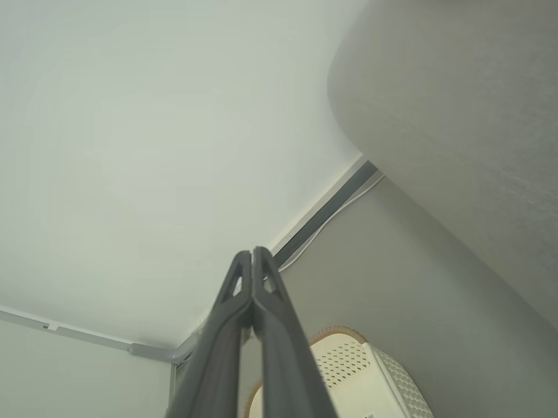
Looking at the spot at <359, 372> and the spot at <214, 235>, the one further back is the spot at <214, 235>.
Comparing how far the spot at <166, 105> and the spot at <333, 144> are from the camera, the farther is the spot at <333, 144>.
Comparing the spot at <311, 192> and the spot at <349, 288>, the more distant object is the spot at <311, 192>.
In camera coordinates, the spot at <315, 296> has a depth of 74 cm.
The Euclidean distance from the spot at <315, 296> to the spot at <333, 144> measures 39 cm.
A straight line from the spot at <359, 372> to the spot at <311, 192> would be 45 cm long.
